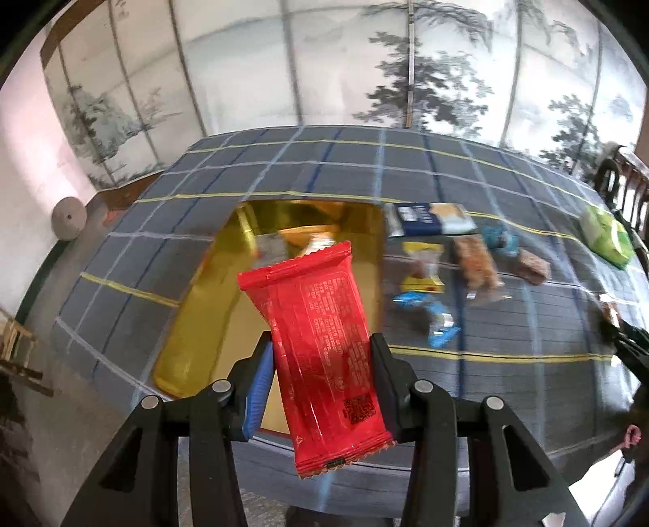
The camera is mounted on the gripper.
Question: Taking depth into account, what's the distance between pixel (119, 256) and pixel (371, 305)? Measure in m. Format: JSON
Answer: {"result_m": 0.431}

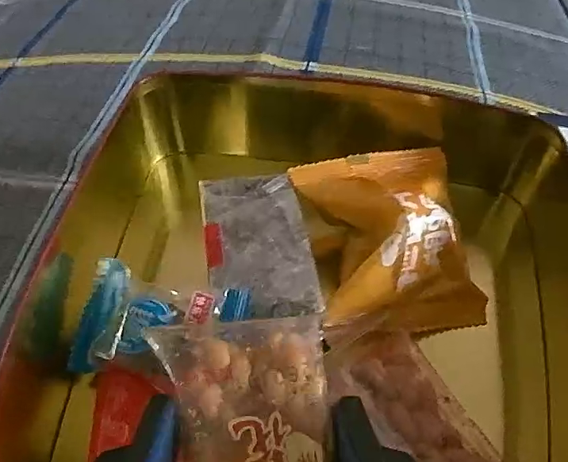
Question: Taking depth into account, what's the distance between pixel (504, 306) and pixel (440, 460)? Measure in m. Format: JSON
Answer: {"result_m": 0.079}

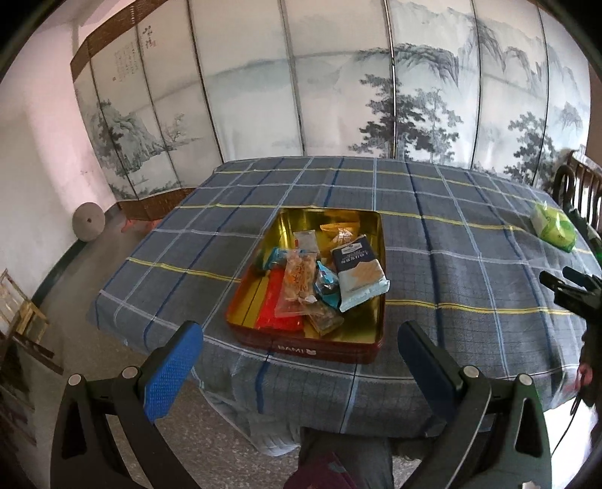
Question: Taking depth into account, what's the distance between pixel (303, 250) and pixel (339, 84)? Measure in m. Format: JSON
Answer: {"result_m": 1.006}

